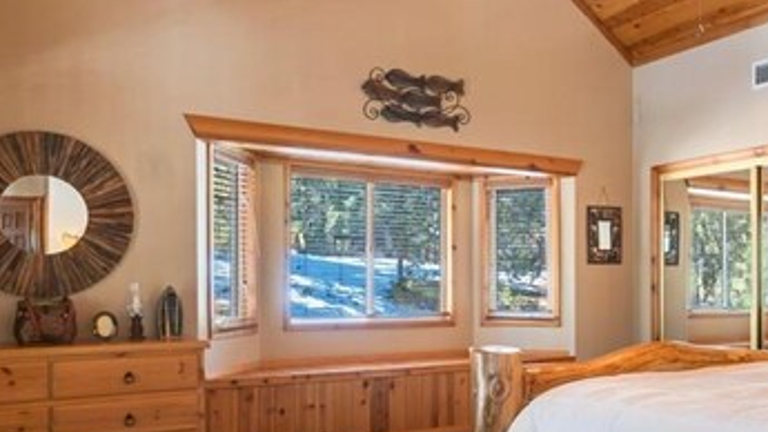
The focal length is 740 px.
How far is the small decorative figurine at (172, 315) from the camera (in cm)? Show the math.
Edge pixels: (170, 285), (170, 339)
Physical size ~ 31.9 cm
Size in pixels = 339 - 285 = 54 px
Distance from the camera = focal length * physical size / size in pixels = 740 * 31.9 / 54 = 437.1 cm
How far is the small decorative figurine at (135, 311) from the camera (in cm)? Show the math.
Edge pixels: (133, 282), (136, 340)
Physical size ~ 33.7 cm
Size in pixels = sqrt((136 - 133)**2 + (340 - 282)**2) = 58 px
Distance from the camera = focal length * physical size / size in pixels = 740 * 33.7 / 58 = 430.0 cm
